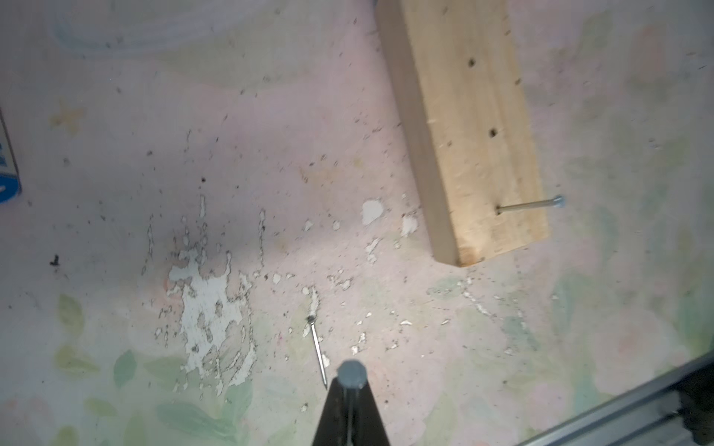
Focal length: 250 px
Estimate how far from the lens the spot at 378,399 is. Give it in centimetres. 22.4
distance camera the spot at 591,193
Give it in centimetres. 24.4
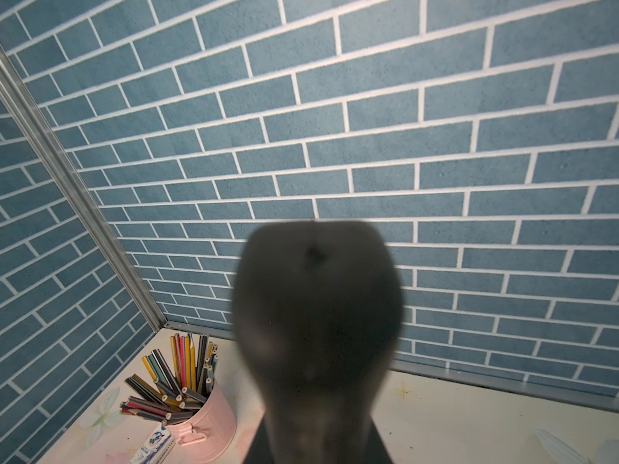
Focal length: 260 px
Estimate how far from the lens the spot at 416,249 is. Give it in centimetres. 41.2
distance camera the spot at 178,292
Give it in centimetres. 70.2
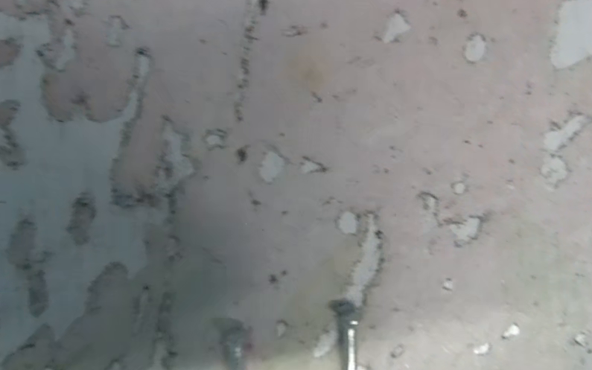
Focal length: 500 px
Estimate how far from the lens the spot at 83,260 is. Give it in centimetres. 13.9
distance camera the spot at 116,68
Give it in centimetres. 13.3
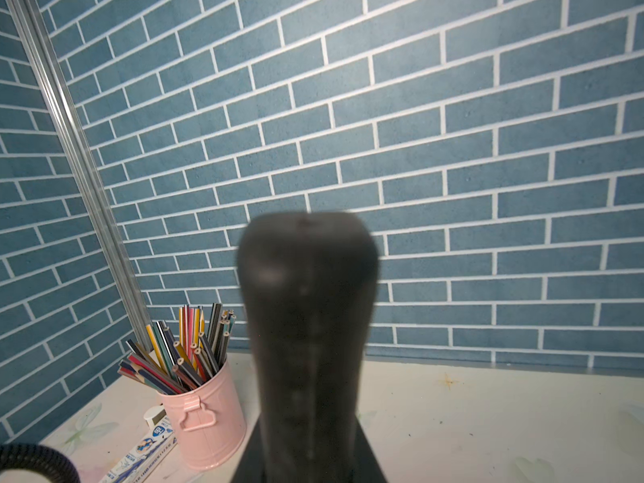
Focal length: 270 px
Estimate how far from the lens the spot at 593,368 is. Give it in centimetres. 44.6
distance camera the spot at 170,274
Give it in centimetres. 62.5
